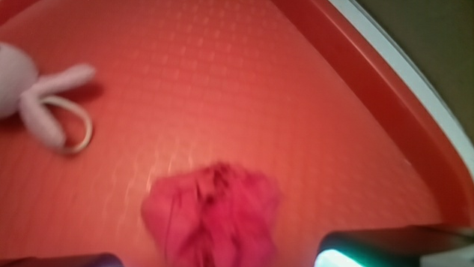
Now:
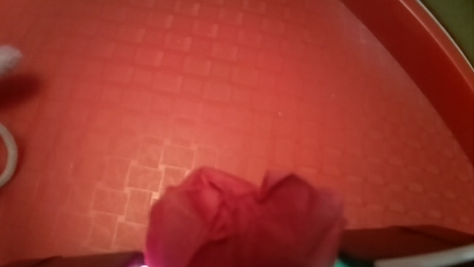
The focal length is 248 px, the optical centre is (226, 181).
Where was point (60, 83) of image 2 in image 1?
[116, 89]
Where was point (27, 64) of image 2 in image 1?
[93, 76]
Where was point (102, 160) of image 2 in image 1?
[142, 135]
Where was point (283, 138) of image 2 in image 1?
[253, 125]
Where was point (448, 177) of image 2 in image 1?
[371, 153]
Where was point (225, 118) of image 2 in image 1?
[217, 112]
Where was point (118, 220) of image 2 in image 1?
[151, 170]
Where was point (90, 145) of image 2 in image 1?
[134, 126]
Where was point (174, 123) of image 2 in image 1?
[185, 114]
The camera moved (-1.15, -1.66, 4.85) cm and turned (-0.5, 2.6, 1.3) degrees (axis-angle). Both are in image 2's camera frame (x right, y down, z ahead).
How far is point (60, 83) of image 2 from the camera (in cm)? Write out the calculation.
Match in image 1: (116, 89)
Lens distortion: too large to triangulate
Depth ≈ 7.6 cm
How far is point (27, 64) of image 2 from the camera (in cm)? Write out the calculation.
Match in image 1: (93, 76)
Lens distortion: too large to triangulate
Depth ≈ 7.5 cm
